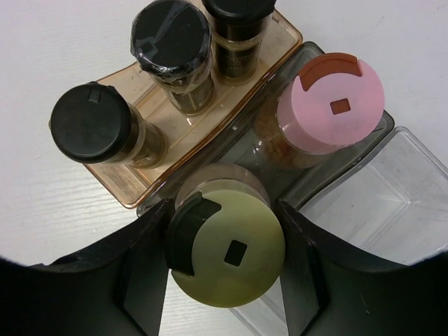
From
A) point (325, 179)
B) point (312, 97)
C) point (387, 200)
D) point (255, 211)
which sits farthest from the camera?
point (387, 200)

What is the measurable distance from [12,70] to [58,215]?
0.133 metres

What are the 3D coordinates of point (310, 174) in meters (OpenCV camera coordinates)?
(0.071, 0.006, 0.241)

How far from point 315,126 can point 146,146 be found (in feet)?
0.353

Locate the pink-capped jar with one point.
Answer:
[332, 101]

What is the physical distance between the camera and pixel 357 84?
0.141 metres

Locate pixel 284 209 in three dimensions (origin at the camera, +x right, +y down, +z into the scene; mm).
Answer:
(26, 18, 125)

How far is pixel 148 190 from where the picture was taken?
0.186 meters

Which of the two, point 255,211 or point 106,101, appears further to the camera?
point 106,101

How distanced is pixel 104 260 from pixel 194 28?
11.7 cm

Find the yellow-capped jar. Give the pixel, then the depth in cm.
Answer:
(230, 257), 11.8 cm

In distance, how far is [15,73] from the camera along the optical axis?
0.822ft

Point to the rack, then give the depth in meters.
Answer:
[120, 187], 0.186 meters

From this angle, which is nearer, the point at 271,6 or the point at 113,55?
the point at 271,6

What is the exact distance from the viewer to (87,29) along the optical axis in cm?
25.3

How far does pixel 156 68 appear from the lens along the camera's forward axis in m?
0.145

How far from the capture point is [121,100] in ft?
0.479

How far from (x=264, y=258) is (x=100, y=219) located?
17.6cm

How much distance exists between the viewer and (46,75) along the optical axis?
0.251 meters

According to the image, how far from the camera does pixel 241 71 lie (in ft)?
0.715
